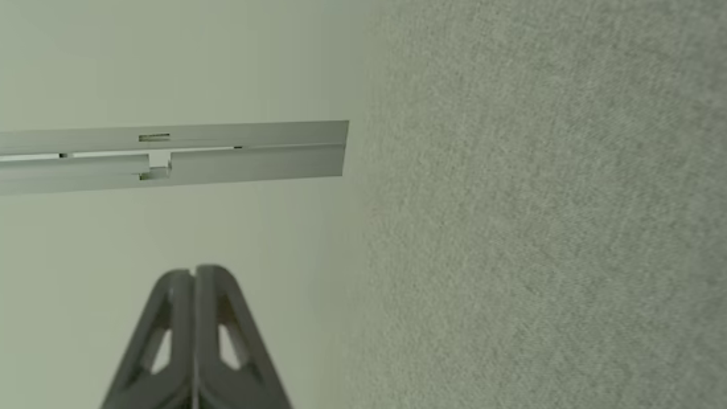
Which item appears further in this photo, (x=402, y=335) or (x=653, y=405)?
(x=402, y=335)

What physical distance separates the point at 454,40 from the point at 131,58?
18.78 inches

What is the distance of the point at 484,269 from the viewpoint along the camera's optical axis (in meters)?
0.26

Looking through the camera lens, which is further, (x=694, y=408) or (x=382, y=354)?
(x=382, y=354)

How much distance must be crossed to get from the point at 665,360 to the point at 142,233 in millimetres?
666

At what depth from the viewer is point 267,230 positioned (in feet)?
2.66

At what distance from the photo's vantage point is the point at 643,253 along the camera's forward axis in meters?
0.19

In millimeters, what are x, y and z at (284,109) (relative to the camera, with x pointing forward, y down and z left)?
(743, -106, 86)

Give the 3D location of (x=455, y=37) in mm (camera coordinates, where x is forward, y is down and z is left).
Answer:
(278, -64, -34)

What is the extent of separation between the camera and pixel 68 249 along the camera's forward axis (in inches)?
29.01

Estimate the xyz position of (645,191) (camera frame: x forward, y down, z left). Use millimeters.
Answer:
(186, -3, -67)

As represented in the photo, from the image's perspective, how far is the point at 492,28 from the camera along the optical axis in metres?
0.25

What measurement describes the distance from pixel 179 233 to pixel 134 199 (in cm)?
7.3

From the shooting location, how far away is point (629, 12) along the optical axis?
0.19 metres

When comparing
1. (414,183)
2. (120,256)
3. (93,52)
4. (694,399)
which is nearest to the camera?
(694,399)

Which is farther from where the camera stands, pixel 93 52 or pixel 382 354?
pixel 93 52

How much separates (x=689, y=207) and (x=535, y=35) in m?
0.08

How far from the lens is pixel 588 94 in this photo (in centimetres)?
20.4

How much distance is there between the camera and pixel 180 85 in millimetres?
692

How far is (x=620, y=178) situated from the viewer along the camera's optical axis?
19.3 cm

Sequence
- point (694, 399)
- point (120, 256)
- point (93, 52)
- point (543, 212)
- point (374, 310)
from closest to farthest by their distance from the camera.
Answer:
point (694, 399), point (543, 212), point (374, 310), point (93, 52), point (120, 256)

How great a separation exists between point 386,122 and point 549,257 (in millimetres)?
149

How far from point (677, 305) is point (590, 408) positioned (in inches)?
1.76
